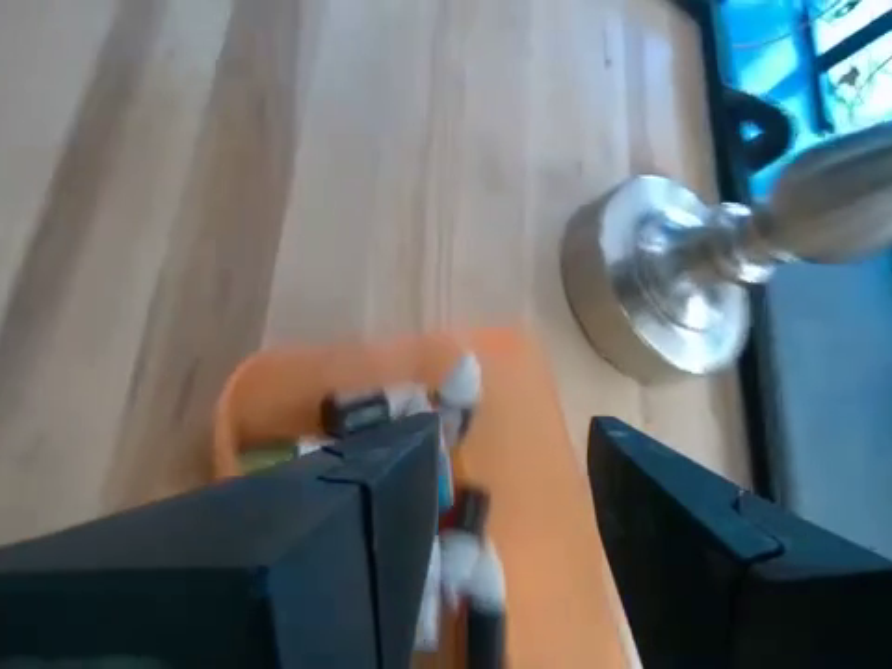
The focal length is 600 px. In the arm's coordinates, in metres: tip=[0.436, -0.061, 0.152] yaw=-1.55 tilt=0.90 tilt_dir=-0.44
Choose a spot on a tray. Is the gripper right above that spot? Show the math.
Tray: at (261, 402)
Spot straight below the gripper: (296, 523)
Gap right in the image ≈ -0.020 m
Gap up in the image ≈ 0.044 m
Image right, in the arm's axes = (cos(yaw), sin(yaw)) = (cos(-1.55), sin(-1.55)) = (0.021, -1.000)
Image up, in the arm's axes = (-sin(yaw), cos(yaw)) = (1.000, 0.021)
Move = gap right × image right + gap up × image up = -0.020 × (0.021, -1.000) + 0.044 × (1.000, 0.021) = (0.044, 0.021) m
New position = tip + move = (0.436, -0.061) + (0.044, 0.021) = (0.480, -0.040) m
Distance to move = √(0.044² + 0.021²) = 0.049 m
Lined up (within 0.02 m)? 0.049 ≥ 0.02, so no
